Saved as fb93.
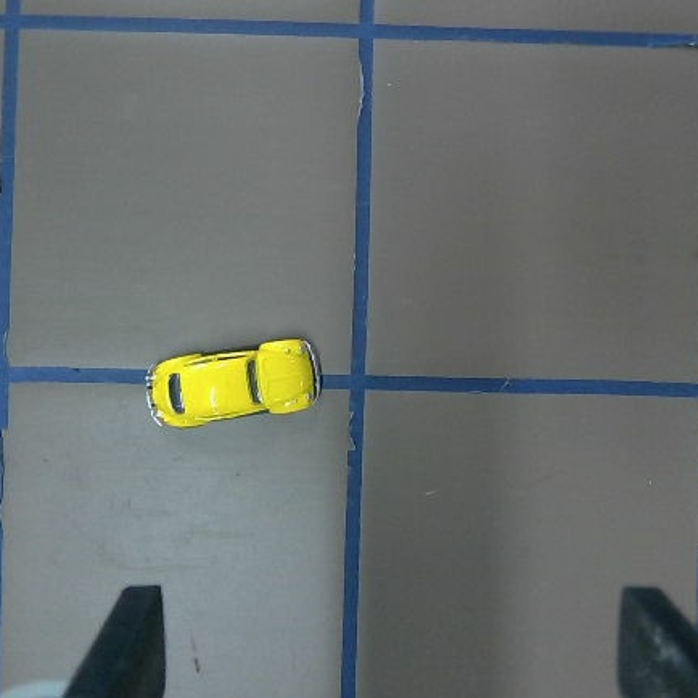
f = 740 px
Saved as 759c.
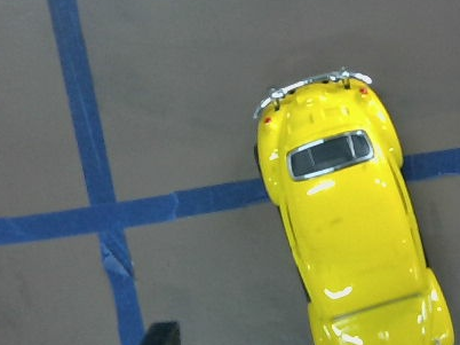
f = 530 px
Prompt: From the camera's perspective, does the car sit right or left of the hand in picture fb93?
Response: left

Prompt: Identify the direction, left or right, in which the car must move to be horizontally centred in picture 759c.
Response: left

